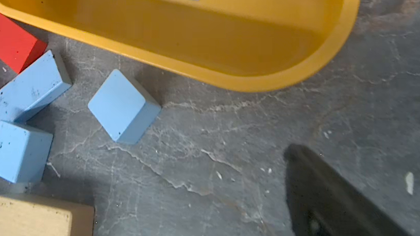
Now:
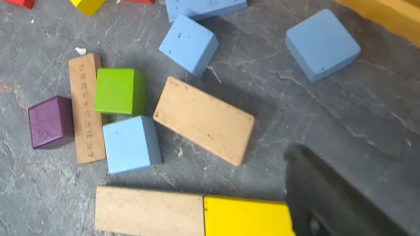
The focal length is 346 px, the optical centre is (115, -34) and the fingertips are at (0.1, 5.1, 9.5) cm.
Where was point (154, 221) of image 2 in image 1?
out of view
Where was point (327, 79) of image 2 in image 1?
[145, 135]
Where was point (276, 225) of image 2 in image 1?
out of view
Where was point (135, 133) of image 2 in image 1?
out of view
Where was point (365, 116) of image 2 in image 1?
[181, 161]
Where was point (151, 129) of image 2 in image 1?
out of view
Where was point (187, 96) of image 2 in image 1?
[12, 213]
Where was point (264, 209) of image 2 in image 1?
out of view
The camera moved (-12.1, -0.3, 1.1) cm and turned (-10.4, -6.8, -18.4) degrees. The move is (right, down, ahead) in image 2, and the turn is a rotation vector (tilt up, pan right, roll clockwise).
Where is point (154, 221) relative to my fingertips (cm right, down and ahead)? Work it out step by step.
Match in image 1: out of view, so can't triangulate
Depth ~ 22.4 cm
Right of the camera ~ 2.5 cm
Down from the camera ~ 15.4 cm
Offset = (right, down, depth) - fingertips = (2.5, 15.4, 22.4) - (0.1, 5.1, 9.5) = (2.4, 10.3, 12.9) cm
Between the fingers? no
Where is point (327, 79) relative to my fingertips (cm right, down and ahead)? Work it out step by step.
Match in image 1: (145, 135)
Lens distortion: small
Without the rotation = (145, 135) rotated by (10.4, 6.8, 18.4) degrees = (140, 72)
Shift in x = 140 - 327 = -187 px
Pixels from centre = 140 - 115 = 25 px
Depth = (focal length * move right - pixels from centre * move ahead) / shift = (346 * (-12.1) - 25 * 1.1) / (-187) = (-4186.6 - 27.5) / (-187) = -4214.1 / (-187) = 22.5 cm
Right of the camera ~ 13.7 cm
Down from the camera ~ 6.9 cm
Offset = (right, down, depth) - fingertips = (13.7, 6.9, 22.5) - (0.1, 5.1, 9.5) = (13.6, 1.8, 13.0) cm
Between the fingers? no
